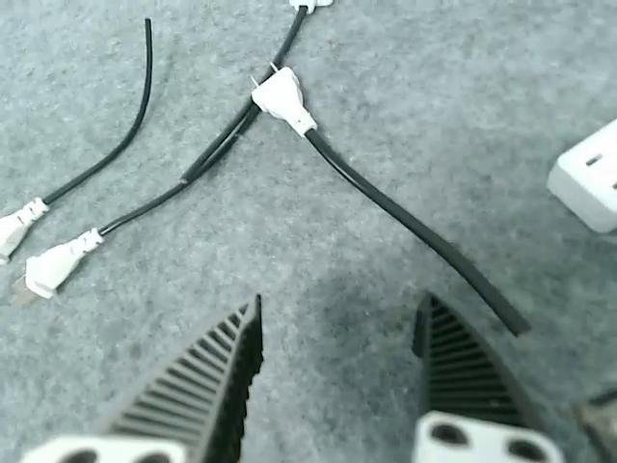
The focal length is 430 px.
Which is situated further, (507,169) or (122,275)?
(122,275)

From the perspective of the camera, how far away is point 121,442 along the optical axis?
7.2cm

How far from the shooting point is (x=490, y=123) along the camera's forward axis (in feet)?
0.556

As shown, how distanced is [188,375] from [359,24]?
17.7 centimetres

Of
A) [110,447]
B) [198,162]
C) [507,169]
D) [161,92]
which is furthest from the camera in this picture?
[161,92]

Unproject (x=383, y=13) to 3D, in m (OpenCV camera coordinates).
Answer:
(0.036, -0.102, 0.203)

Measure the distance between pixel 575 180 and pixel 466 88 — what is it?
0.061m

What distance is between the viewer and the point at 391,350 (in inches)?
5.82

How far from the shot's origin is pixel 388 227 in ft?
0.538

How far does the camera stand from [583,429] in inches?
4.98

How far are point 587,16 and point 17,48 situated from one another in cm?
30.8

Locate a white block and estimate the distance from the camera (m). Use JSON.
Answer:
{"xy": [588, 177], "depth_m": 0.137}

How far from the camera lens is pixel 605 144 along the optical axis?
139 mm

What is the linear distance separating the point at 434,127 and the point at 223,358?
125 millimetres

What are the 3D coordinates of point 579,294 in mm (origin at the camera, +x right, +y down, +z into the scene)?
(88, 20, 141)

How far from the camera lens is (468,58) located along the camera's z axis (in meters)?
0.182

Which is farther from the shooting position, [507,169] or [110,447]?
[507,169]

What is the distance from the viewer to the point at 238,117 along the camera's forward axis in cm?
19.6
